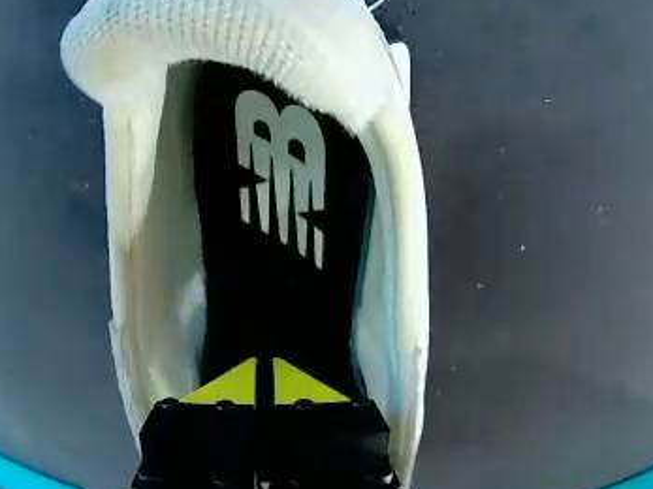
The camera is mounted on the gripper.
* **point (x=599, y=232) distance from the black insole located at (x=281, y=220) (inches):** 6.6
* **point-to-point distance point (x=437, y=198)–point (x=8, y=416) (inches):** 15.0
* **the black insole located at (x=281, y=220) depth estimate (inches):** 5.0
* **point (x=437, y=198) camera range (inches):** 6.7
